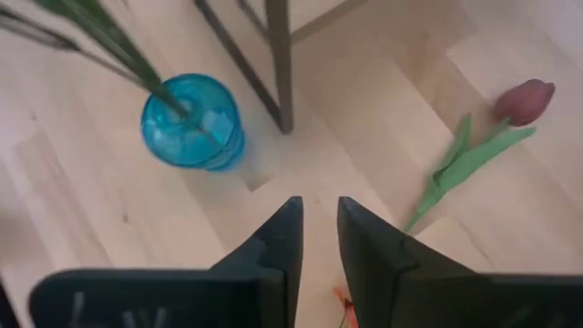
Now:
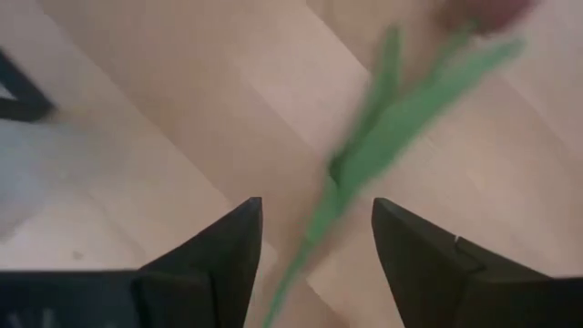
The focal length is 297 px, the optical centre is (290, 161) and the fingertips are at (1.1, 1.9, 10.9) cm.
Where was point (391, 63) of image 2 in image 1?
[465, 133]
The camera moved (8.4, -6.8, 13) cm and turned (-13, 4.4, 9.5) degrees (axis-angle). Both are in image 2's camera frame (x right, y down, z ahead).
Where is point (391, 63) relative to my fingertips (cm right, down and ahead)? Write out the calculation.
In image 1: (465, 133)
Lens distortion: too large to triangulate
Estimated depth ≈ 13.9 cm
Right of the camera = (x − centre x) × depth / focal length = (391 − 290) × 13.9 / 297 = 4.7 cm
Down from the camera = (y − centre y) × depth / focal length = (63 − 161) × 13.9 / 297 = -4.6 cm
Offset = (right, down, depth) − fingertips = (4.7, -4.6, 13.9) − (1.1, 1.9, 10.9) = (3.6, -6.5, 3.0) cm
Between the fingers? no
